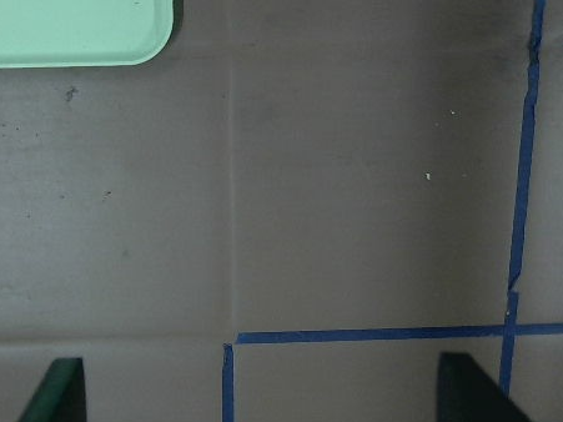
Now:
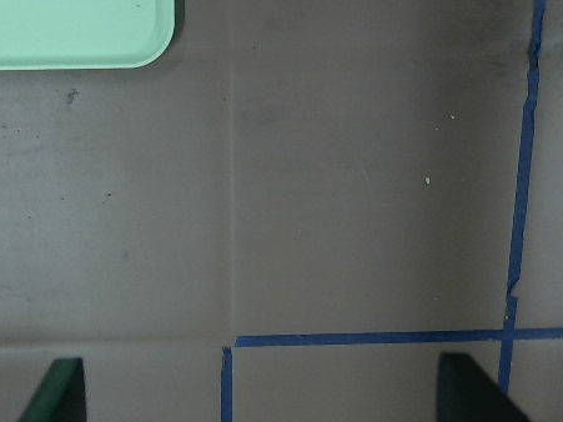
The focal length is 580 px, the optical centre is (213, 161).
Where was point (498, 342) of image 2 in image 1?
[500, 338]
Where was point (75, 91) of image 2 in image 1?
[74, 89]
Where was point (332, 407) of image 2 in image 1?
[334, 404]
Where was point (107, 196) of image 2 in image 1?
[107, 194]
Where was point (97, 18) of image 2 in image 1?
[96, 15]
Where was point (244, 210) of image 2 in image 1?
[244, 207]
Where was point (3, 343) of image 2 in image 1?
[3, 342]
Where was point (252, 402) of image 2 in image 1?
[254, 400]
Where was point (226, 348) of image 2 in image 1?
[227, 346]
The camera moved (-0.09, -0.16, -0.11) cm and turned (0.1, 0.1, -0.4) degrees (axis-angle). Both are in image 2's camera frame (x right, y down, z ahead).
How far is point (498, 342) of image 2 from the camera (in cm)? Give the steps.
Same point in image 1: (500, 338)
Lens distortion: small
With the camera's turn undone = (500, 338) rotated by (-0.1, -0.1, 0.4) degrees = (498, 341)
Shift in y = 341 - 342 = -1 px, too small to triangulate
Estimated depth ≈ 48.3 cm
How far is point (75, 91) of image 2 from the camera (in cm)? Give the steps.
Same point in image 1: (74, 89)
Lens distortion: small
With the camera's turn undone = (74, 89) rotated by (-0.1, -0.1, 0.4) degrees = (73, 89)
Shift in x = 73 - 75 = -2 px, too small to triangulate
Estimated depth ≈ 43.7 cm
